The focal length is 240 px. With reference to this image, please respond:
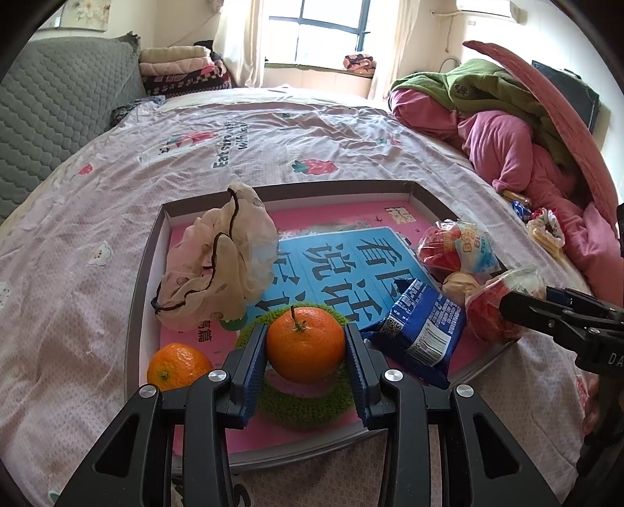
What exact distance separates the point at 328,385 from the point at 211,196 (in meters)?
0.20

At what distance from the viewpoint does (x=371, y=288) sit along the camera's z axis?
0.19 m

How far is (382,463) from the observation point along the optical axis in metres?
0.10

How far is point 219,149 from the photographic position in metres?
0.36

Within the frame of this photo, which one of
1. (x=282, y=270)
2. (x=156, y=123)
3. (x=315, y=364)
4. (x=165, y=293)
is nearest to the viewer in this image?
(x=315, y=364)

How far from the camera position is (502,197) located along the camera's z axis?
0.44m

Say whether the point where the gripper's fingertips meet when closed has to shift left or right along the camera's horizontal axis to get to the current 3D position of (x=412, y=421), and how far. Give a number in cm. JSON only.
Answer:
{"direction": "right", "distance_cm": 3.1}

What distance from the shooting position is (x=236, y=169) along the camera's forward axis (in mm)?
320

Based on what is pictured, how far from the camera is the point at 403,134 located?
0.56 meters

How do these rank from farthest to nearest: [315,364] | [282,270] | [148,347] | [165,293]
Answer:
[282,270], [165,293], [148,347], [315,364]

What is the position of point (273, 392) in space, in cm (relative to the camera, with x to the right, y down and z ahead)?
(-1.8, 6.3, 11.0)

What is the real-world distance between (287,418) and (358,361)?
0.162 ft

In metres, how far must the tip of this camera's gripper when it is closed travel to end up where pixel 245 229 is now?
0.07

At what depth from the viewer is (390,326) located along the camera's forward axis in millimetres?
135

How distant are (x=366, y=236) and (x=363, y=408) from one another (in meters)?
0.19

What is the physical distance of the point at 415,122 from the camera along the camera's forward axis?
0.70m

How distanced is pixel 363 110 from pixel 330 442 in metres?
0.91

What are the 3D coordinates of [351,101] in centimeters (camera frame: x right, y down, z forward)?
(21.8, -83.6, 98.5)

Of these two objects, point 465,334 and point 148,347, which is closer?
point 148,347

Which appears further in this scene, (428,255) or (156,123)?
(156,123)

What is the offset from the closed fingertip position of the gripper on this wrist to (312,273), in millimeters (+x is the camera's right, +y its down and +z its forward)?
(4, -30, 63)

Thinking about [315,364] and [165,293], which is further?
[165,293]

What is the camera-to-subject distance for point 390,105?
812 millimetres

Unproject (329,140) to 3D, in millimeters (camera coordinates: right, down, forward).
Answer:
(43, -259, 443)

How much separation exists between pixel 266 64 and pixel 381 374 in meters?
2.87

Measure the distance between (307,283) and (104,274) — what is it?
0.613 ft

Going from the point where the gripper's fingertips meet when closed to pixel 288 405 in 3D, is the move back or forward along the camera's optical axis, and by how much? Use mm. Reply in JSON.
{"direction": "back", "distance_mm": 25}
